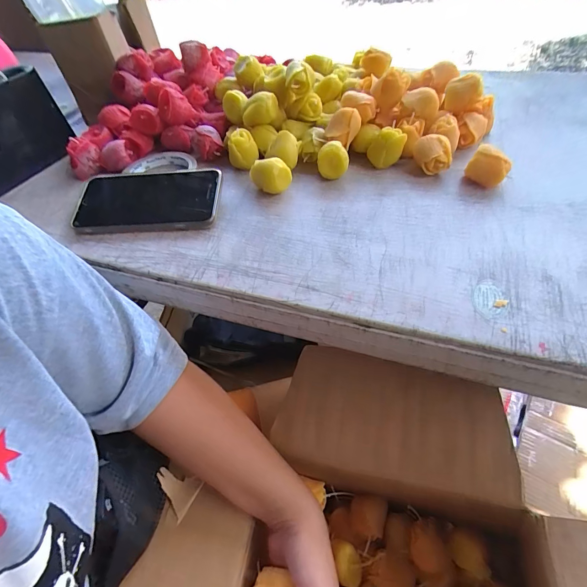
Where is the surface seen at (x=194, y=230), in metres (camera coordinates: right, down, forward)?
(-0.101, -0.064, 0.367)

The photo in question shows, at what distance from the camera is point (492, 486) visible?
0.278 metres

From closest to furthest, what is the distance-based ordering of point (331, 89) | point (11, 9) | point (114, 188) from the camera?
point (114, 188) → point (331, 89) → point (11, 9)

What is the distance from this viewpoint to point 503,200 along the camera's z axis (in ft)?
1.203

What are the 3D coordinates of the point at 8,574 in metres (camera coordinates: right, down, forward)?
(-0.147, 0.145, 0.185)

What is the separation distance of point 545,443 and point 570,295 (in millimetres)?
633

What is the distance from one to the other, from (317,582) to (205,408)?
6.33 inches

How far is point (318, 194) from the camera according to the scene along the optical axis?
394 millimetres

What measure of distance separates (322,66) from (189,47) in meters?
0.187

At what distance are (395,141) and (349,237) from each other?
0.453 ft

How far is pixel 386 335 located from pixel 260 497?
0.180 meters

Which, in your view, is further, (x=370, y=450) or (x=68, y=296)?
(x=370, y=450)

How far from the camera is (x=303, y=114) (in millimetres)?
446

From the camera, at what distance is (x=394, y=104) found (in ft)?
1.453

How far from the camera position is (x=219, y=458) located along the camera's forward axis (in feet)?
1.053

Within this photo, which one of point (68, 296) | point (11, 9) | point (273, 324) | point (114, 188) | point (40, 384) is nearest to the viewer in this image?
point (40, 384)

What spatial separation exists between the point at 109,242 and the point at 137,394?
16.2cm

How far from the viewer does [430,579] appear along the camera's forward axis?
348mm

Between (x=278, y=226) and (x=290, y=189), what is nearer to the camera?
(x=278, y=226)

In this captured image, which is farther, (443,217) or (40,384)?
(443,217)

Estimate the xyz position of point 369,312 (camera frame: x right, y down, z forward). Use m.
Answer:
(0.062, 0.015, 0.292)

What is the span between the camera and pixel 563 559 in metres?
0.243

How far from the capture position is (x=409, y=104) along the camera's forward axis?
0.426 metres
